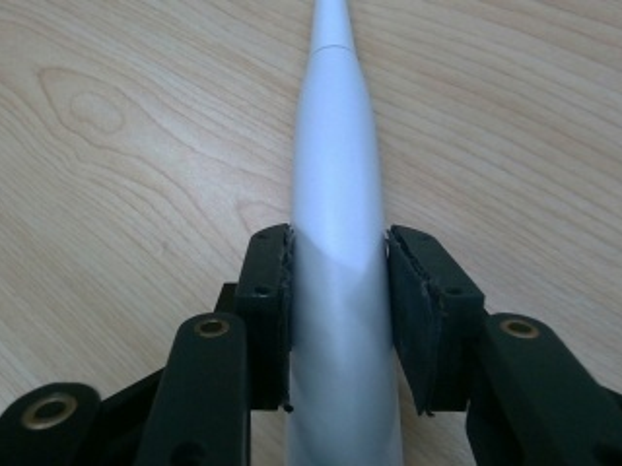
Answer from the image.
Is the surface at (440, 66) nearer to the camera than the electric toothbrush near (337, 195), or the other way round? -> The electric toothbrush near (337, 195).
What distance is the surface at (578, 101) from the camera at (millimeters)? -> 134 millimeters.
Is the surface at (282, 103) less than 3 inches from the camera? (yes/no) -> No.
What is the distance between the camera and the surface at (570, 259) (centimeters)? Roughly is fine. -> 12 centimeters.
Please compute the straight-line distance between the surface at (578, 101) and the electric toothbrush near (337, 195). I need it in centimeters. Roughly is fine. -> 9 centimeters.
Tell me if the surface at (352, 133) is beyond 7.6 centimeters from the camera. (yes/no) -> Yes.
